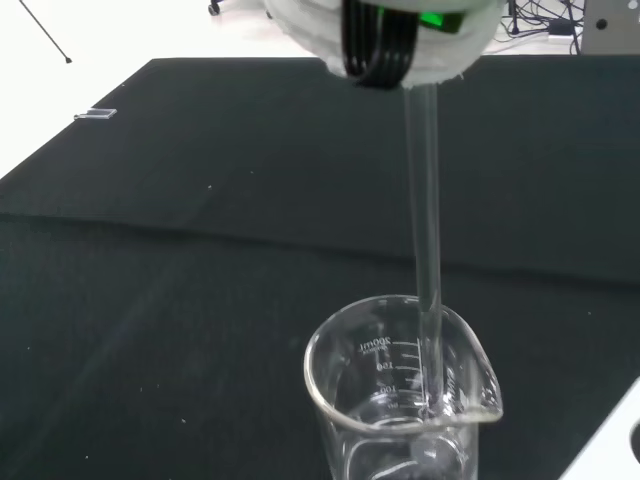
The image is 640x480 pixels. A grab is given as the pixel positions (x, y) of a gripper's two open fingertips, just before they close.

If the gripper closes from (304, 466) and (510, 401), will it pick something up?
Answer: Yes

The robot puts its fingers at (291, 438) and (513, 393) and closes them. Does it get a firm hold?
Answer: Yes

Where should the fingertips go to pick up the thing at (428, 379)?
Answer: [[290, 411], [516, 393]]

